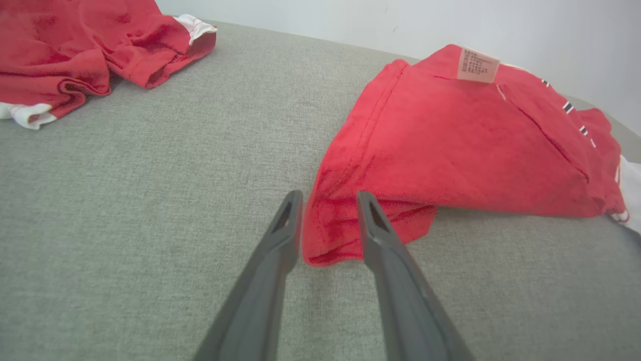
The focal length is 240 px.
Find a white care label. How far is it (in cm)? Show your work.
Pixel: (477, 64)
Edges: (459, 63), (496, 70)
Size in pixels = sqrt((496 - 459)^2 + (70 - 63)^2) = 38 px
True size: about 2.8 cm
Distance = focal length * true size / size in pixels = 240 * 2.8 / 38 = 17.7 cm
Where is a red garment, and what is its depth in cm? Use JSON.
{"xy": [441, 143], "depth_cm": 15.7}
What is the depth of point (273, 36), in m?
0.338
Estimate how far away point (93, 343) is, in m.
0.102
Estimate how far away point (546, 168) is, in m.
0.183
